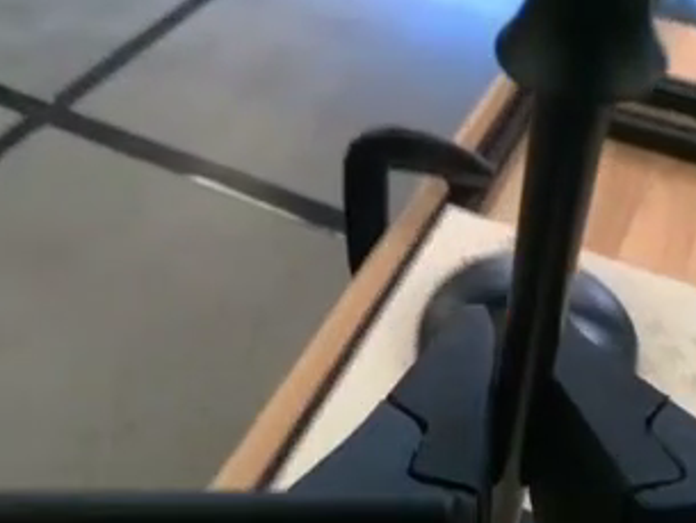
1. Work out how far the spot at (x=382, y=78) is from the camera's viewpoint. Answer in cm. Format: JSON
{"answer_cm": 188.3}
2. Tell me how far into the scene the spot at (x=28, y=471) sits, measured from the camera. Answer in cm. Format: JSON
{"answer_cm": 126.4}
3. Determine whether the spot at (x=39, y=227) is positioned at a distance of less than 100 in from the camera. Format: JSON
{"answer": true}
